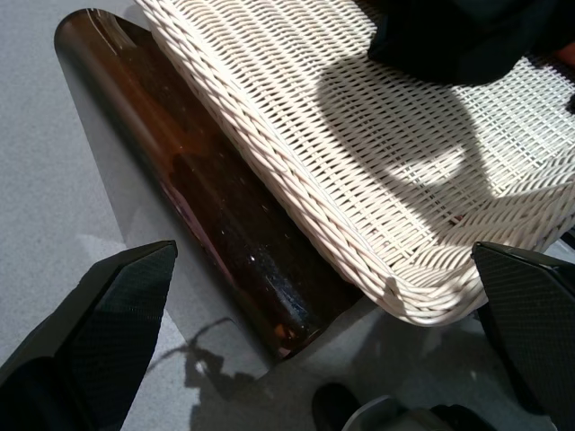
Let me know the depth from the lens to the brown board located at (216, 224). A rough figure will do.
Around 23 cm
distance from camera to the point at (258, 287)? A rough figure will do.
Around 21 cm
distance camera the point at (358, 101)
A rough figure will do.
Around 29 cm
